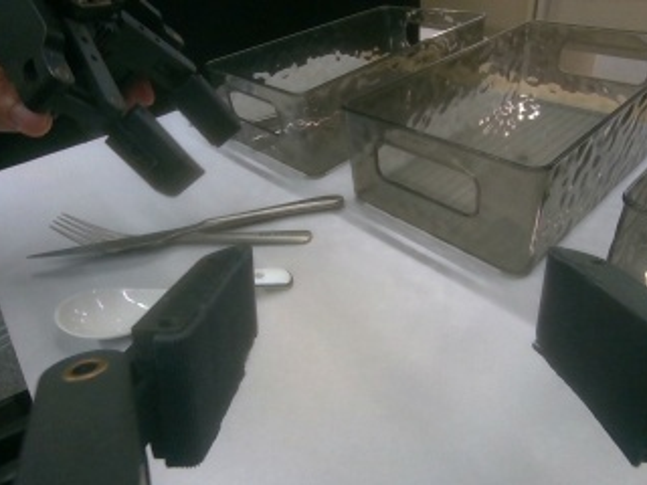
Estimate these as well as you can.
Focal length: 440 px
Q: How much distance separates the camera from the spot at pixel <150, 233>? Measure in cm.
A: About 35.7cm.
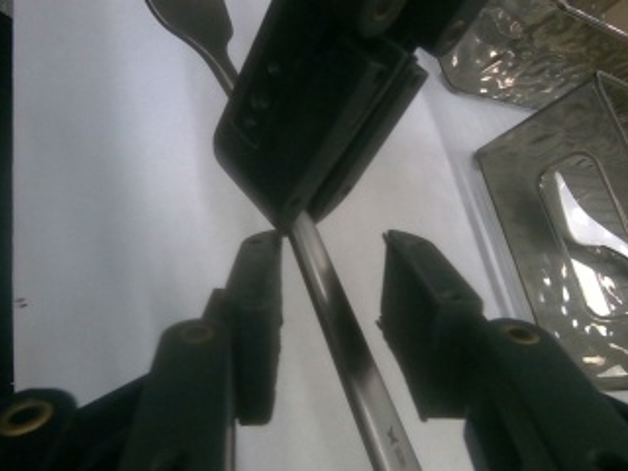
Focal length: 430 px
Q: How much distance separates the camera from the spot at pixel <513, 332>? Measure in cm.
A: About 7.1cm.
